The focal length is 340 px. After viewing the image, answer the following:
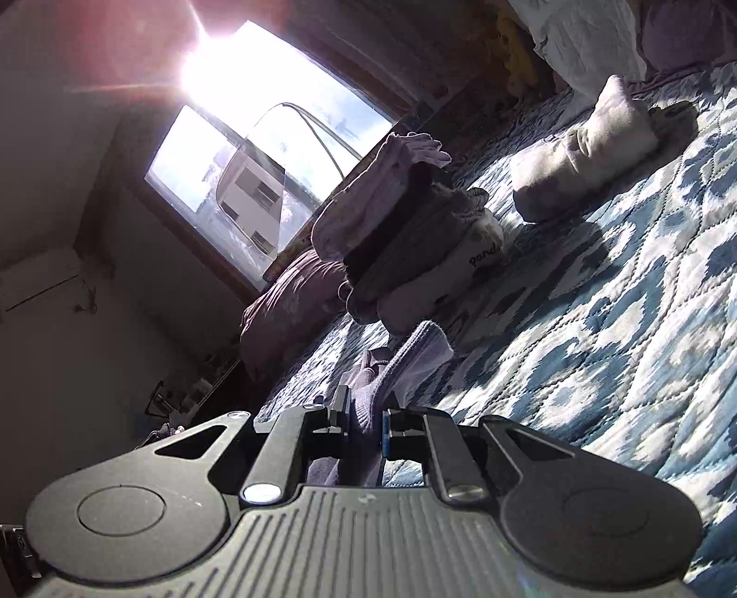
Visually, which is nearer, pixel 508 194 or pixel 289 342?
pixel 508 194

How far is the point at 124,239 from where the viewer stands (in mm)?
2158

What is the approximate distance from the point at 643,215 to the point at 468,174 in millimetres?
1164

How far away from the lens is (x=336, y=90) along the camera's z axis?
168.3 centimetres

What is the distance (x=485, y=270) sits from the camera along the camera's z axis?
0.409 meters

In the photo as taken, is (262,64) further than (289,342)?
Yes

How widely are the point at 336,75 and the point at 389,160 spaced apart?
155.2 centimetres

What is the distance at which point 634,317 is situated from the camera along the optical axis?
0.158 m

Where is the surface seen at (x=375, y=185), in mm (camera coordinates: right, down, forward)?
(10, -169, 498)

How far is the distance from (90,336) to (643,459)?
2.649m

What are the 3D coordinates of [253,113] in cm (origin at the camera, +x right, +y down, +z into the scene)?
(-68.0, -111.5, 178.6)

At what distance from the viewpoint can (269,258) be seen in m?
2.042

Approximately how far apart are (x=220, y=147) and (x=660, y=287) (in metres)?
2.254

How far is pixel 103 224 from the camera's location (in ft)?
7.008

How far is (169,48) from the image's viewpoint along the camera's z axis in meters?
1.524

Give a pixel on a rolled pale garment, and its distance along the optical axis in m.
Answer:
[588,150], 0.291 m

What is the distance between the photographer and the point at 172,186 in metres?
2.027

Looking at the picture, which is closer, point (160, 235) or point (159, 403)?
point (159, 403)
